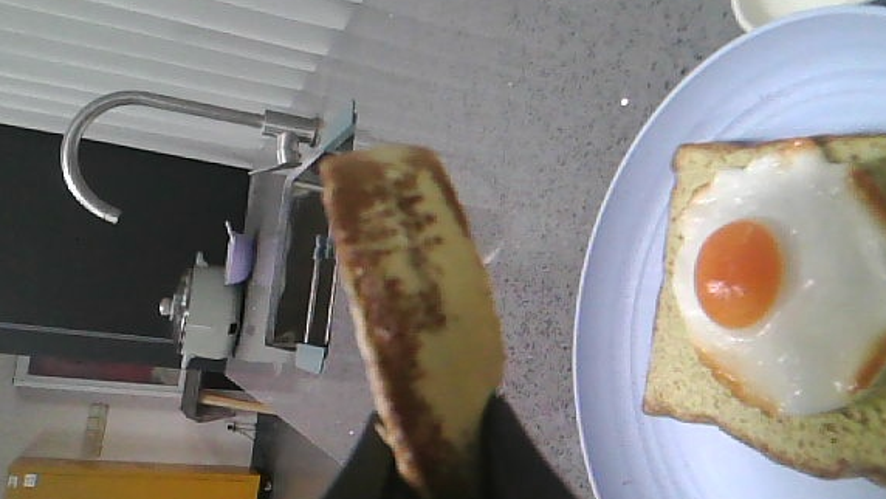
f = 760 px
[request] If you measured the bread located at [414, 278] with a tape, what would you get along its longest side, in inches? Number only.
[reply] 1.9
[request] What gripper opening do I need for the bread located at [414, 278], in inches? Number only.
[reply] 0.7
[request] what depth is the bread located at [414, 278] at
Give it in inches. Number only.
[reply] 3.9
